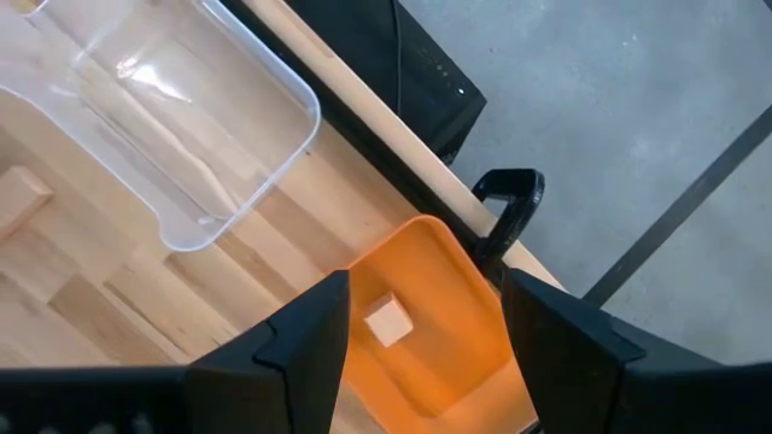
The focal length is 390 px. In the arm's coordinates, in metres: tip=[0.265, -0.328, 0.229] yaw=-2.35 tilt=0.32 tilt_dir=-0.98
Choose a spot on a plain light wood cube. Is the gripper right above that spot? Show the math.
Plain light wood cube: at (387, 320)
Going straight down, the gripper lands at: (386, 227)
Error right in the picture: about 0.000 m
Error up in the picture: about -0.078 m
Picture right, in the arm's axes = (cos(yaw), sin(yaw)) = (cos(-2.35), sin(-2.35)) = (-0.703, -0.711)
Picture up, in the arm's axes = (-sin(yaw), cos(yaw)) = (0.711, -0.703)
Move = error right * picture right + error up * picture up = 0.000 * (-0.703, -0.711) + (-0.078) * (0.711, -0.703) = (-0.055, 0.055) m
Goal = tip + move = (0.265, -0.328) + (-0.055, 0.055) = (0.210, -0.273) m
Distance to move = sqrt((-0.055)^2 + 0.055^2) = 0.078 m
Lined up (within 0.02 m)? 0.078 >= 0.02, so no
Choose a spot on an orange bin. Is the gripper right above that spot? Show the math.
Orange bin: at (436, 383)
Going straight down, the gripper lands at: (386, 227)
Error right in the picture: about 0.047 m
Error up in the picture: about -0.147 m
Picture right, in the arm's axes = (cos(yaw), sin(yaw)) = (cos(-2.35), sin(-2.35)) = (-0.703, -0.711)
Picture up, in the arm's axes = (-sin(yaw), cos(yaw)) = (0.711, -0.703)
Move = error right * picture right + error up * picture up = 0.047 * (-0.703, -0.711) + (-0.147) * (0.711, -0.703) = (-0.138, 0.070) m
Goal = tip + move = (0.265, -0.328) + (-0.138, 0.070) = (0.127, -0.258) m
Distance to move = sqrt((-0.138)^2 + 0.070^2) = 0.155 m
Lined up (within 0.02 m)? 0.155 >= 0.02, so no
